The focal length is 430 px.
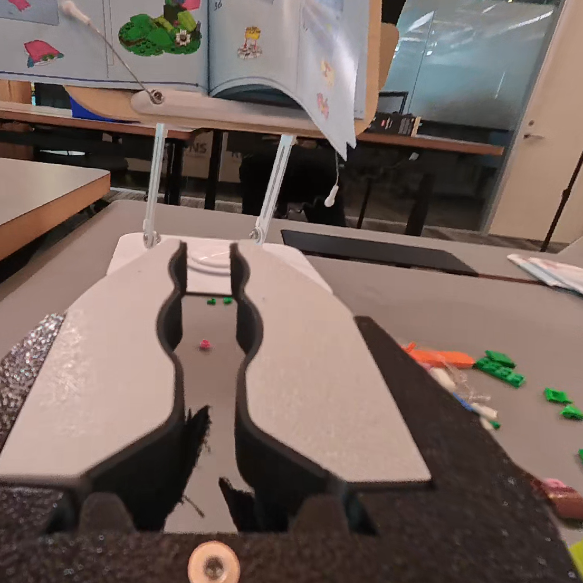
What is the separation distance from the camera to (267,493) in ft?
0.252

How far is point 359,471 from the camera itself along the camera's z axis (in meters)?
0.069

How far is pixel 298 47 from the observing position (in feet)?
1.210

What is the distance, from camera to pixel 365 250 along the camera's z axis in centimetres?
62.5

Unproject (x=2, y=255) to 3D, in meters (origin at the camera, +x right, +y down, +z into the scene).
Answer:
(-0.256, -0.032, 0.331)

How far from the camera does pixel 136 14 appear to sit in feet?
1.035

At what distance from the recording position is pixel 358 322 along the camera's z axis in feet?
0.324

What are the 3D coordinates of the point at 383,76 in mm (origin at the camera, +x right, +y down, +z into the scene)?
(319, -812, 1666)

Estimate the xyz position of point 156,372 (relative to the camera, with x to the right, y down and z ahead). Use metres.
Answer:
(-0.026, 0.015, 0.077)

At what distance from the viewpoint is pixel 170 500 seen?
0.187 m

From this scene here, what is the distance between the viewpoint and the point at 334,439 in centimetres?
7.2

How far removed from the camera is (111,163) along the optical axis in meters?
2.462
